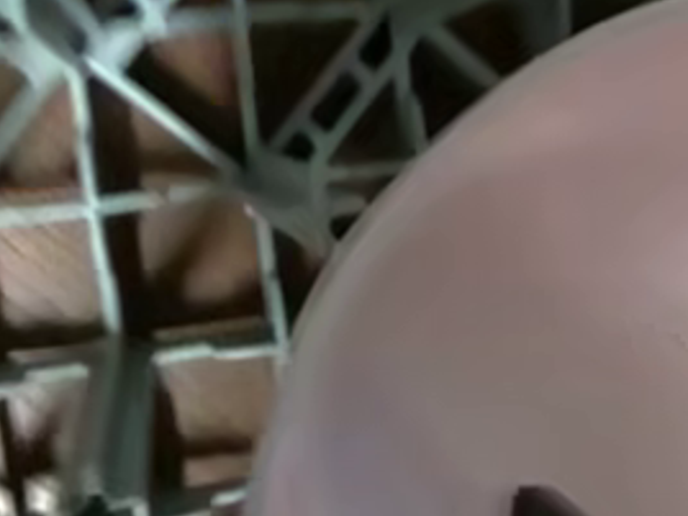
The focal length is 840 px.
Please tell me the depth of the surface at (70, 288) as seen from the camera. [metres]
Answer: 0.187 metres
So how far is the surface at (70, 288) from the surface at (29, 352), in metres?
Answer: 0.018 metres
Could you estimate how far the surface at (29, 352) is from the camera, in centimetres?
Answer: 18.8 centimetres
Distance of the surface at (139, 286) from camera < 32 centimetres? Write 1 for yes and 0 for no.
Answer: 1
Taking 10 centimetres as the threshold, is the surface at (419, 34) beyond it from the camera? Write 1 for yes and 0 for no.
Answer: 1
